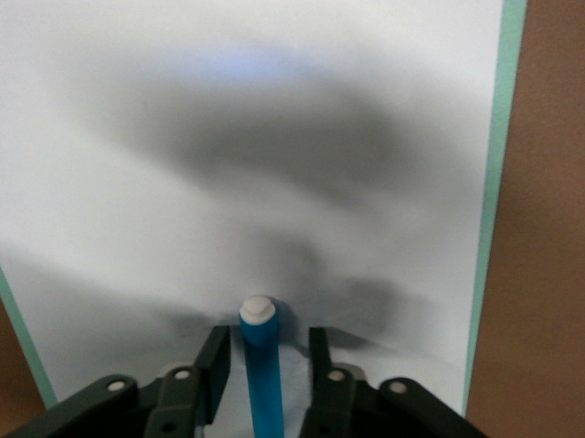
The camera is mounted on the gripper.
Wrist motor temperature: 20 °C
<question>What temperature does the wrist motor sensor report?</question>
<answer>The wrist motor sensor reports 20 °C.</answer>
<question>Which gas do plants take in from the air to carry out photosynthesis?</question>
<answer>Plants take in carbon dioxide for photosynthesis.</answer>
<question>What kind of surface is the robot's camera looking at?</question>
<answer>It is looking at a white sheet edged with green strips on a brown surface.</answer>
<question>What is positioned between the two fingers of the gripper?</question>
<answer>A blue, marker-like object with a white end is between the fingers.</answer>
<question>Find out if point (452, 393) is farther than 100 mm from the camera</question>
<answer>yes</answer>
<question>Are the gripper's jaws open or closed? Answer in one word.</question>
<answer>Open</answer>
